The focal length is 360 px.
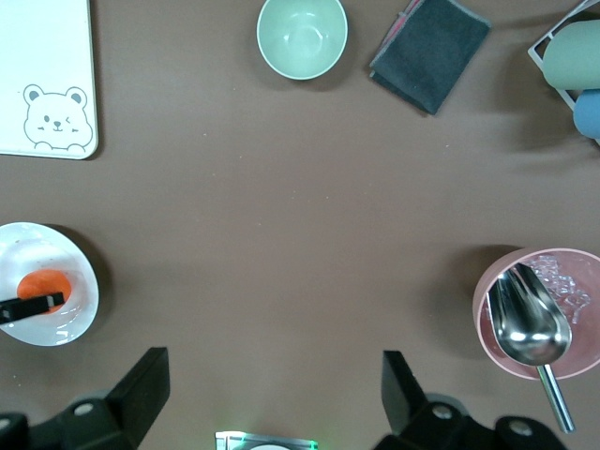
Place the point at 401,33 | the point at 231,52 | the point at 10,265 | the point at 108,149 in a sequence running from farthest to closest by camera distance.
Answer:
the point at 10,265, the point at 108,149, the point at 231,52, the point at 401,33

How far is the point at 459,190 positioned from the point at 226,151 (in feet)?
1.21

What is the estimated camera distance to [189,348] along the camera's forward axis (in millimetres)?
657

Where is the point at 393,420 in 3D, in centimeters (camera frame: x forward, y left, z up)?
(12.8, -3.2, -6.9)

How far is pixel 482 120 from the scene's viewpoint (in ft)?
1.75

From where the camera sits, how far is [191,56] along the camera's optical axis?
54.5 cm

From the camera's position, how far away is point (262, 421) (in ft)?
2.23

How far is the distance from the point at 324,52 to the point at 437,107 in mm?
179

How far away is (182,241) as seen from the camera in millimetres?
612

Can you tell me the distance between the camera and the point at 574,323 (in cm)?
54.7

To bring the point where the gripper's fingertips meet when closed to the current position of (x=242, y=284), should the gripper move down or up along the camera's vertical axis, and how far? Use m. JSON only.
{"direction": "down", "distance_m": 0.039}

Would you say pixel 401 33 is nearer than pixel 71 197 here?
Yes

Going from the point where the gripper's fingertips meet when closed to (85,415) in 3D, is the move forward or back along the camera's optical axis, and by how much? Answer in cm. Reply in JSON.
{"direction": "back", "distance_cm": 6.2}

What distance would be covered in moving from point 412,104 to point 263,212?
280 mm

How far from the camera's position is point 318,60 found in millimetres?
520

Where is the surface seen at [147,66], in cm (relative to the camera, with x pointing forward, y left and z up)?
(55.3, 23.8, 24.7)

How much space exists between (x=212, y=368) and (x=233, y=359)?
4.7 cm

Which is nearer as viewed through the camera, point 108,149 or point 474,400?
point 108,149

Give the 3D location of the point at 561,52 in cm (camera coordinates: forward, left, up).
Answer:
(44.0, -31.7, 21.4)

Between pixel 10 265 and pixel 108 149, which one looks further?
pixel 10 265

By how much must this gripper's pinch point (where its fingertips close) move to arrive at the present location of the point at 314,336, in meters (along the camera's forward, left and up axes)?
(0.468, -0.032, -0.131)

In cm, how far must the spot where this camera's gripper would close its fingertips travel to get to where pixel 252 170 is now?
44.4

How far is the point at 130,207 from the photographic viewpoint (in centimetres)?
60.6

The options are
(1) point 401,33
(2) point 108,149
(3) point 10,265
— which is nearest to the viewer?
(1) point 401,33

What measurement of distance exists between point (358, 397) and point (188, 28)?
2.203 feet

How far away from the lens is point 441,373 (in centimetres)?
62.9

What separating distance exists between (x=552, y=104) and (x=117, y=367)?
853 millimetres
